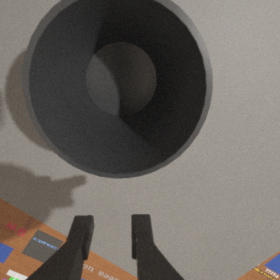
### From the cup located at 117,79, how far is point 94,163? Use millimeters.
82

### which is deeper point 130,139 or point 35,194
point 35,194

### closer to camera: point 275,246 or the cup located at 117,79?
cup located at 117,79

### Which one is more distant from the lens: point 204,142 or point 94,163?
point 204,142

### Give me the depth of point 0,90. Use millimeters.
175

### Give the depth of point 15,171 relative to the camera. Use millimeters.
202

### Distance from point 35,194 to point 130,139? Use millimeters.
130

